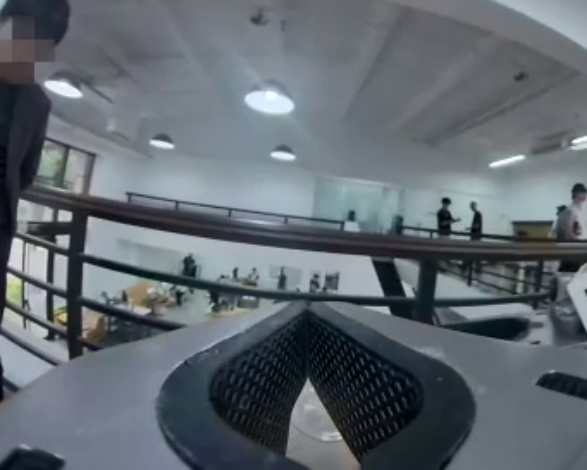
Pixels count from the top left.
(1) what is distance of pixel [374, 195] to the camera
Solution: Looks like 18.8 feet.
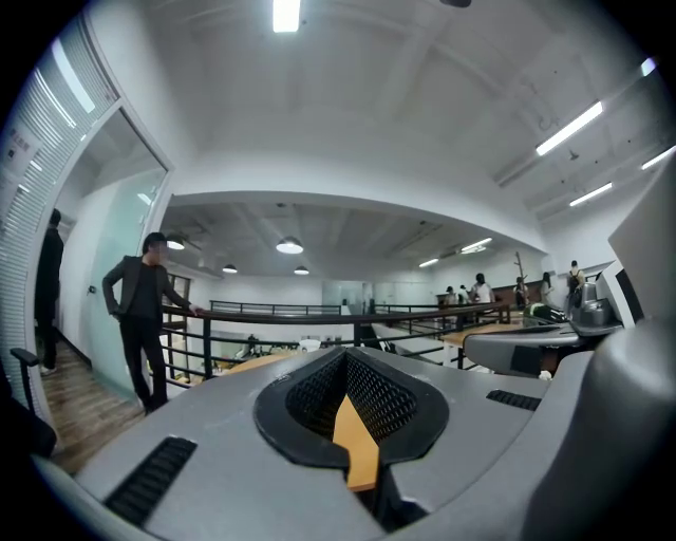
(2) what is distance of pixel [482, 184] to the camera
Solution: Looks like 7.2 feet.
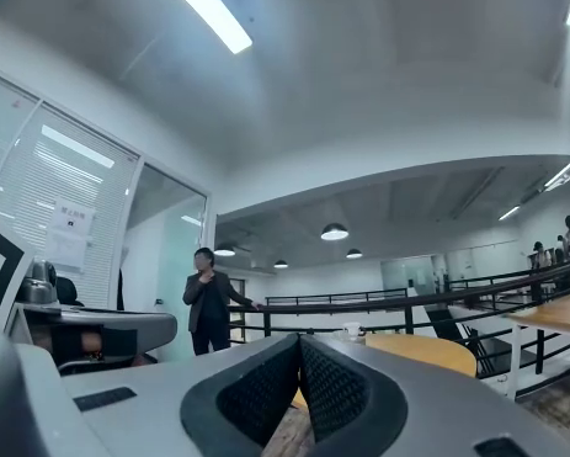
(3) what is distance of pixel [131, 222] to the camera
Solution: Looks like 4.8 feet.
